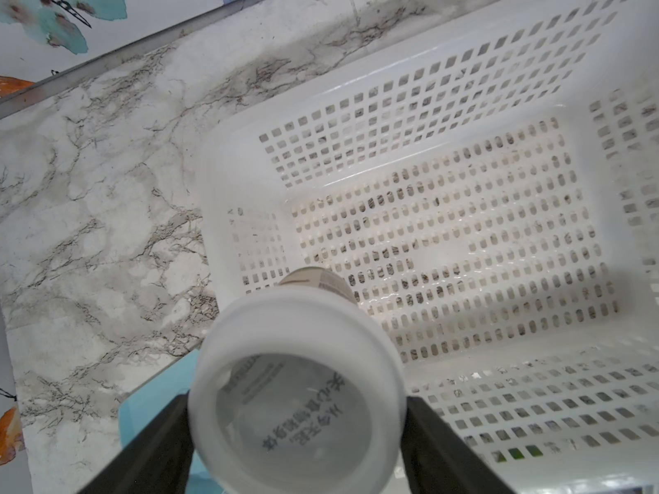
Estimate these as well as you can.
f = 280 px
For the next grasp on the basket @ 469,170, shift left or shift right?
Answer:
Right
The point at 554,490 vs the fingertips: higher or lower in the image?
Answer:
Lower
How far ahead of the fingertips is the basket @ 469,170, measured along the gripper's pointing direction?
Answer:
20.3 cm
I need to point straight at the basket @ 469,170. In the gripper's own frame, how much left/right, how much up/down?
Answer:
16.4 cm right; 3.4 cm up
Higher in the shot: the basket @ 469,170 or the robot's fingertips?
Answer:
The basket @ 469,170
